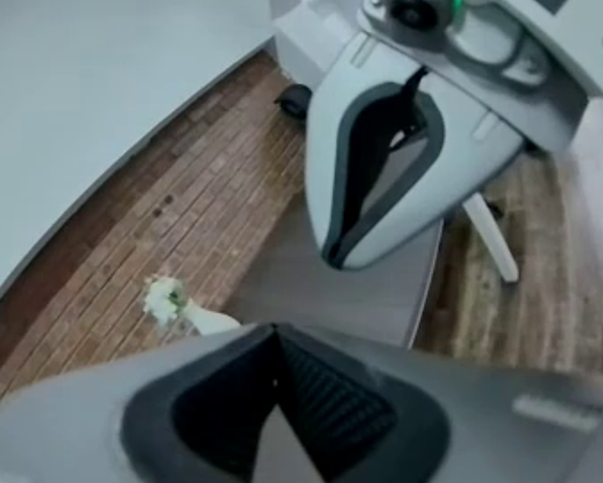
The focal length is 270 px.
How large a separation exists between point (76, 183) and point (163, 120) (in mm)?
412

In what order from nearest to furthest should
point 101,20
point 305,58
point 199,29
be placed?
point 101,20 → point 199,29 → point 305,58

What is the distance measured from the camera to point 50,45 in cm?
59.8

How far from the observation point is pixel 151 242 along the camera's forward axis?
966 mm

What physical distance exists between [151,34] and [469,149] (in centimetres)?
134.7

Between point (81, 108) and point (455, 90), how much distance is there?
3.677 ft

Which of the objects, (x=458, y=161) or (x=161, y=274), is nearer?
(x=458, y=161)

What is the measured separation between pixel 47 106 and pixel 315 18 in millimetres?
1597

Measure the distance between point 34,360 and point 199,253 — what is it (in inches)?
30.10

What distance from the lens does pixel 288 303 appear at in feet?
2.62

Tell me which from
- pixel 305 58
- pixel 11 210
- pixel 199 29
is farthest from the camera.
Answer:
pixel 305 58

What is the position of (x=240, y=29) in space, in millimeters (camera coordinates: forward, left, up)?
(1131, 293, 1116)

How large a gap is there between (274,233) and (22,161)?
1043mm

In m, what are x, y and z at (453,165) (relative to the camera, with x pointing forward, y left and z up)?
(0.104, -0.064, 0.029)

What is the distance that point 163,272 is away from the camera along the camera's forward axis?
0.99 metres

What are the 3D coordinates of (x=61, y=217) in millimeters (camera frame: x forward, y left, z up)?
(678, 775, 50)

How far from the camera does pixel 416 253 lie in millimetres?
572

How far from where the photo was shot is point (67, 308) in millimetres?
763

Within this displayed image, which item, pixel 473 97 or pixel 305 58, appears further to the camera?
pixel 305 58

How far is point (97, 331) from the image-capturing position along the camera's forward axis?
2.696 feet

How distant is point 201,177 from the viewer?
1.11 meters

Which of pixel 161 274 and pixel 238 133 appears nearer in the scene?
pixel 161 274

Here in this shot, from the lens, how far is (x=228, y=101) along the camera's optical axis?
3.956 ft
